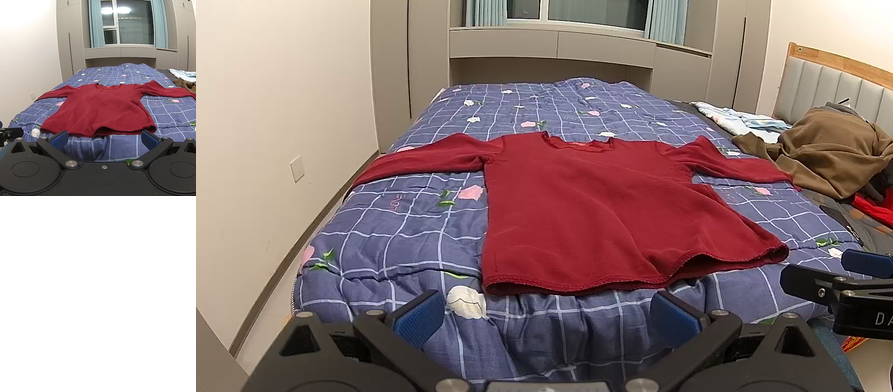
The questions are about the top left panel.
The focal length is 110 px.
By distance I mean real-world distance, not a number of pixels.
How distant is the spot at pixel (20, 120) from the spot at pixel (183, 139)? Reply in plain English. The real-world distance between the spot at pixel (183, 139) and the spot at pixel (20, 120) is approximately 637 millimetres.
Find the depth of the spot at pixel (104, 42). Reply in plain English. The camera is separated from the spot at pixel (104, 42) by 2312 millimetres.
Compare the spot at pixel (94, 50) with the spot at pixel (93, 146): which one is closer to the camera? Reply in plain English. When the spot at pixel (94, 50) and the spot at pixel (93, 146) are compared by distance to the camera, the closer is the spot at pixel (93, 146).
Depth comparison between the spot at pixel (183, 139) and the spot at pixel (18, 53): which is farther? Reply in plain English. Checking the spot at pixel (183, 139) against the spot at pixel (18, 53), the farther from the camera turns out to be the spot at pixel (18, 53).
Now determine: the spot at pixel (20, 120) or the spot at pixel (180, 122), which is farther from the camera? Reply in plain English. Given the spot at pixel (20, 120) and the spot at pixel (180, 122), the farther one from the lens is the spot at pixel (20, 120).
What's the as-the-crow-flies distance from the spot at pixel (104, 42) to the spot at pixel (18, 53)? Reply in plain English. The direct distance between the spot at pixel (104, 42) and the spot at pixel (18, 53) works out to 1795 millimetres.
